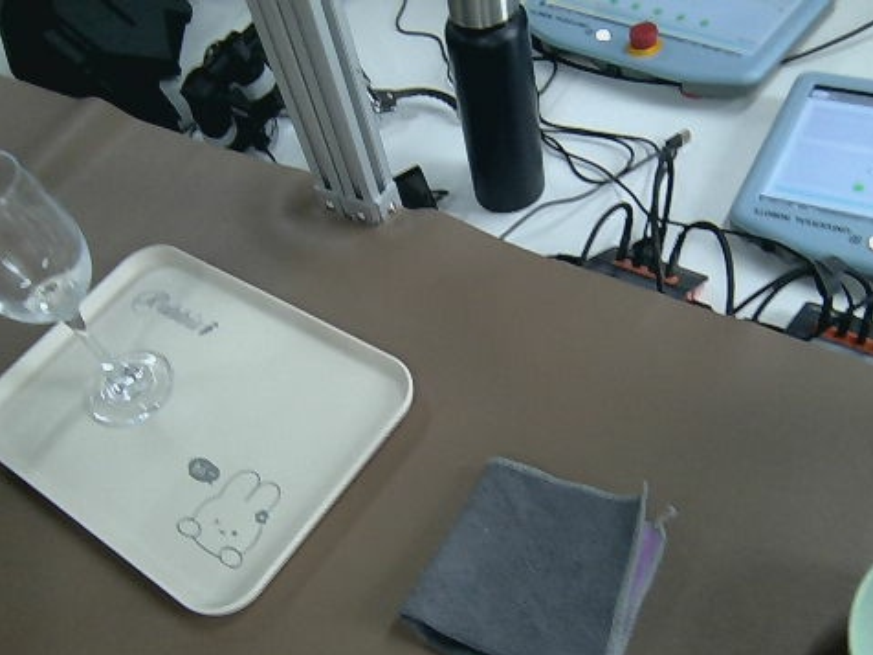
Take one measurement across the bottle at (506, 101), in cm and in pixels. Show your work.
Real size ≈ 6.7 cm
Endpoints: (459, 108), (535, 98)
Size in pixels = √((535 - 459)² + (108 - 98)²) = 77 px
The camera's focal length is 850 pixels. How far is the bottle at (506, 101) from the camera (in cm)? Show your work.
Depth = focal length × real size / size in pixels = 850 × 6.7 / 77 = 74.0 cm
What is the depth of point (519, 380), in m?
0.59
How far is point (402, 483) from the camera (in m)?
0.57
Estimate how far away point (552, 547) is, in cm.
51.4
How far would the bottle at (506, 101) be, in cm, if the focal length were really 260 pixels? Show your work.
Depth = focal length × real size / size in pixels = 260 × 6.7 / 77 = 22.6 cm
